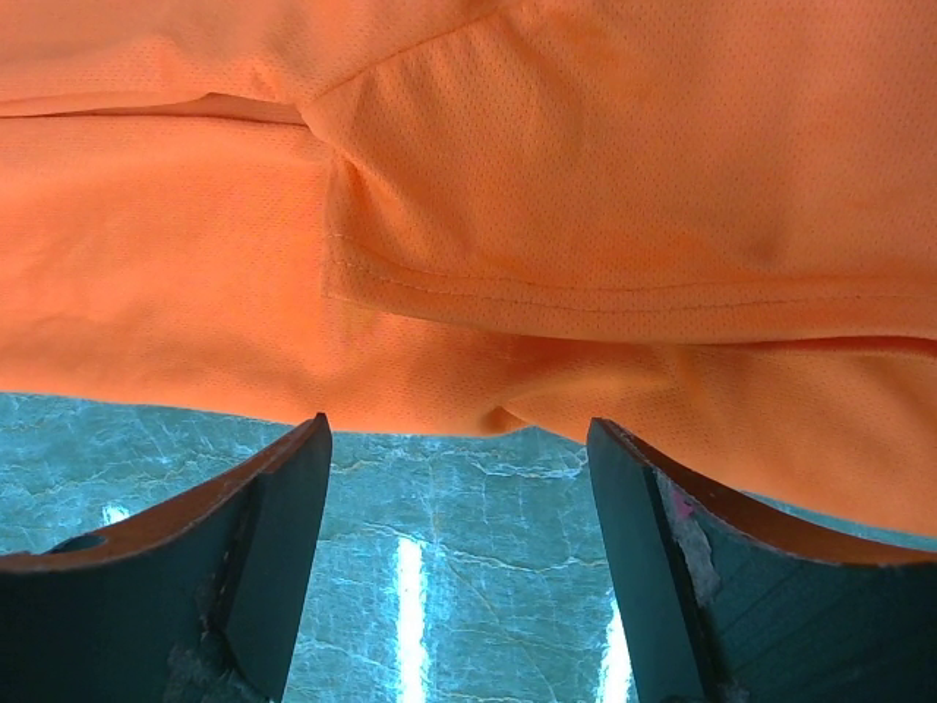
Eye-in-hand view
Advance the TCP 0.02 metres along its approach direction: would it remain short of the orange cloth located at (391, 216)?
yes
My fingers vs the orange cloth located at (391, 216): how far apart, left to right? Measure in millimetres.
That's 16 millimetres to the left.
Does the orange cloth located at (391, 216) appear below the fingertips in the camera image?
No.
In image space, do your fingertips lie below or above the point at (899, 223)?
The fingertips appear below the point at (899, 223) in the picture.
